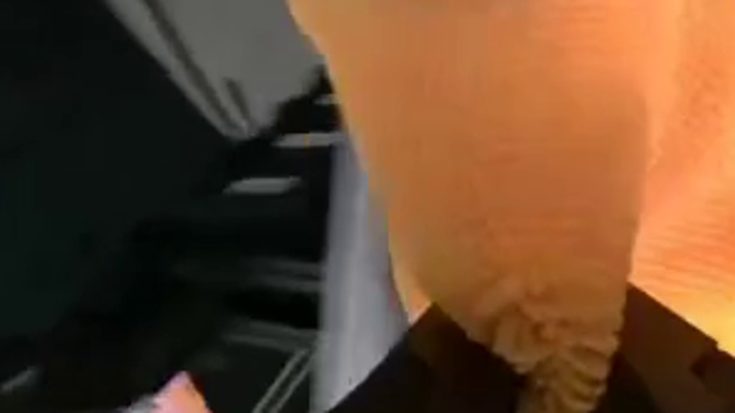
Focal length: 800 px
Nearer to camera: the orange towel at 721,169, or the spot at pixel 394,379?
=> The spot at pixel 394,379.
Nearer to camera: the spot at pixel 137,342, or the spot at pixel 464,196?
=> The spot at pixel 464,196.
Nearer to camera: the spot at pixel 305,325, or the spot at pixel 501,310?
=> The spot at pixel 501,310.
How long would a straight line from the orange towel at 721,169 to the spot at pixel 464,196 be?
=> ~1.9 in.
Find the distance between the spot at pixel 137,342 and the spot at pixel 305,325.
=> ~3.8 in.
